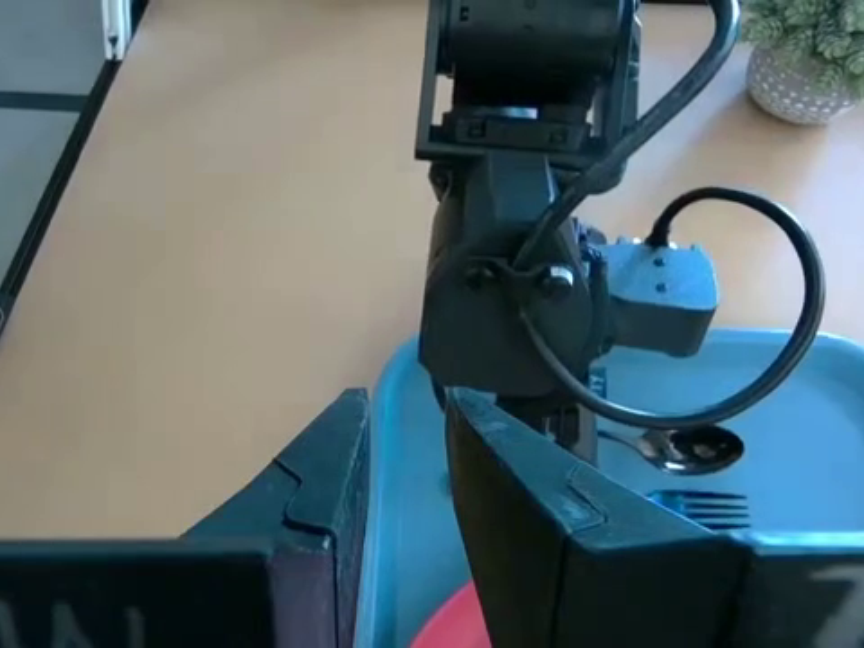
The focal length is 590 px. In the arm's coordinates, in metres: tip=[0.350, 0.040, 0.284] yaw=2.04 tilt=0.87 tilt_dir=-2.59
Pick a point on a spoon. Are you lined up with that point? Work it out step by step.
Spoon: pixel (697, 450)
Going straight down, the gripper lands at: (426, 583)
Offset right in the image ≈ 0.173 m
Offset up in the image ≈ 0.073 m
Image right, in the arm's axes = (cos(yaw), sin(yaw)) = (cos(2.04), sin(2.04)) = (-0.452, 0.892)
Image up, in the arm's axes = (-sin(yaw), cos(yaw)) = (-0.892, -0.452)
Move = offset right * image right + offset up * image up = 0.173 * (-0.452, 0.892) + 0.073 * (-0.892, -0.452) = (-0.143, 0.121) m
Target = tip + move = (0.350, 0.040) + (-0.143, 0.121) = (0.207, 0.161) m
Distance to move = sqrt((-0.143)^2 + 0.121^2) = 0.187 m
Lined up (within 0.02 m)? 0.187 >= 0.02, so no
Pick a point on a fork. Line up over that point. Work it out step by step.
Fork: pixel (717, 512)
Going straight down, the gripper lands at: (426, 583)
Offset right in the image ≈ 0.185 m
Offset up in the image ≈ 0.040 m
Image right, in the arm's axes = (cos(yaw), sin(yaw)) = (cos(2.04), sin(2.04)) = (-0.452, 0.892)
Image up, in the arm's axes = (-sin(yaw), cos(yaw)) = (-0.892, -0.452)
Move = offset right * image right + offset up * image up = 0.185 * (-0.452, 0.892) + 0.040 * (-0.892, -0.452) = (-0.119, 0.147) m
Target = tip + move = (0.350, 0.040) + (-0.119, 0.147) = (0.231, 0.187) m
Distance to move = sqrt((-0.119)^2 + 0.147^2) = 0.189 m
Lined up already (within 0.02 m)? 0.189 >= 0.02, so no
